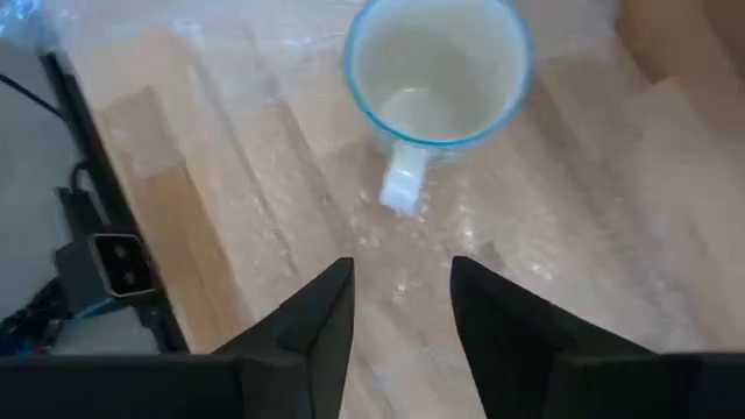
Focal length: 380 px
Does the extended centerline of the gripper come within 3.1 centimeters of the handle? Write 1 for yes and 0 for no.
1
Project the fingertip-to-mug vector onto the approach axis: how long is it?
19.6 centimeters.
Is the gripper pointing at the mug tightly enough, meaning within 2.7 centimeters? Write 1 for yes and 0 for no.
0
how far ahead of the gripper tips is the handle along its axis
7.7 centimeters.
